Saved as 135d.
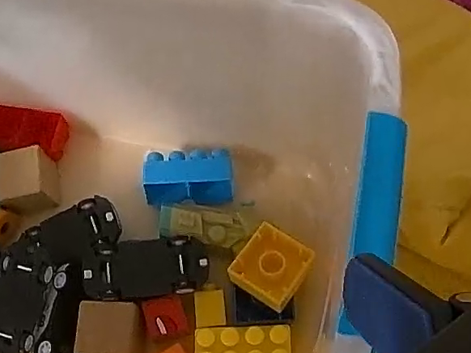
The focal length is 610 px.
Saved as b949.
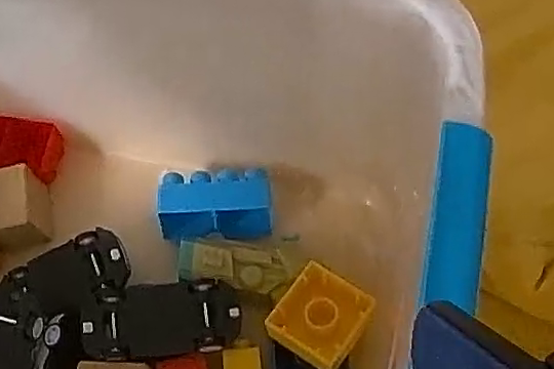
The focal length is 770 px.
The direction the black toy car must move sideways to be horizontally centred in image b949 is right.
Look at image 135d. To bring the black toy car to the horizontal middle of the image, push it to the right.
